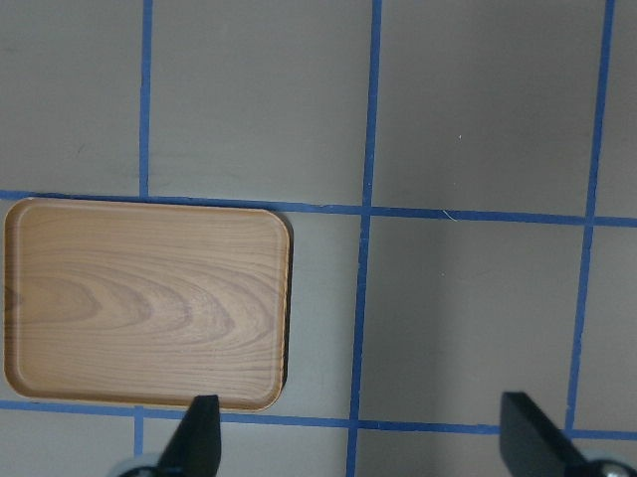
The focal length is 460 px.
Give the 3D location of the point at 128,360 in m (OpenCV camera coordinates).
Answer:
(-0.215, 0.135, 0.517)

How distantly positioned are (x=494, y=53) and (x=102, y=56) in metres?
0.418

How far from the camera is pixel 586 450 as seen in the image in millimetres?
521

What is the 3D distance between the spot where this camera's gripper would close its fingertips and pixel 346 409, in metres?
0.384

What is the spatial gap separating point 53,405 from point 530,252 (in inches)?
22.06

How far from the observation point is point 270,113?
1.630 ft

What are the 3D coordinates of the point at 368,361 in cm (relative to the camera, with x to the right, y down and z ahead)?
(5.3, 13.5, 51.6)

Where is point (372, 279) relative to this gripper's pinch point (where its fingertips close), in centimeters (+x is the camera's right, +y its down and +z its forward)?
(4.4, -1.4, 34.9)

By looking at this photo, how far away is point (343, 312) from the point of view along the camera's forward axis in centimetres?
51.2

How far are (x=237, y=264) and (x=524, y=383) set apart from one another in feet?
1.133

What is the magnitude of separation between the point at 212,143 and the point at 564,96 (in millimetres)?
381

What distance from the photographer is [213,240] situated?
506 millimetres

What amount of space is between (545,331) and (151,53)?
1.724ft

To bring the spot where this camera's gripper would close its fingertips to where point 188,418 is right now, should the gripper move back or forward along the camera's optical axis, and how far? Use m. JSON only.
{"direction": "back", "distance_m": 0.030}

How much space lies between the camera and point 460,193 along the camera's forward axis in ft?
1.643

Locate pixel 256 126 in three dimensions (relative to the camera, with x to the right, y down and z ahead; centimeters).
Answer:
(-7.0, -12.3, 49.8)

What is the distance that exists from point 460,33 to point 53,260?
505 millimetres

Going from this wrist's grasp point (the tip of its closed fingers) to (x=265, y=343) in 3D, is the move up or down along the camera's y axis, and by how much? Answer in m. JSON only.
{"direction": "down", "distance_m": 0.057}

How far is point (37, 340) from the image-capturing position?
515mm

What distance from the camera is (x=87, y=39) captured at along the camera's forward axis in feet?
1.616

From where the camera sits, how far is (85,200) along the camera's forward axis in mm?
505

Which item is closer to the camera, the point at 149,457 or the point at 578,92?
the point at 578,92

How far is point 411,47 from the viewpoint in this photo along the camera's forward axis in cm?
49.0

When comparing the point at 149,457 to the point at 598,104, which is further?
the point at 149,457
